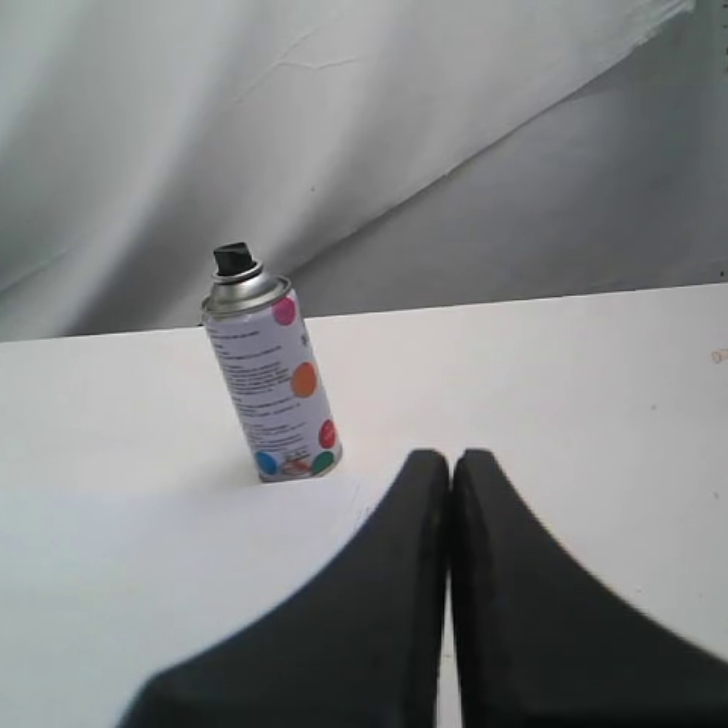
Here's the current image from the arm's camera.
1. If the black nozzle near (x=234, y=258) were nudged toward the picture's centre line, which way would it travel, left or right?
right
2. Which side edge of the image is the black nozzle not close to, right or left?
right
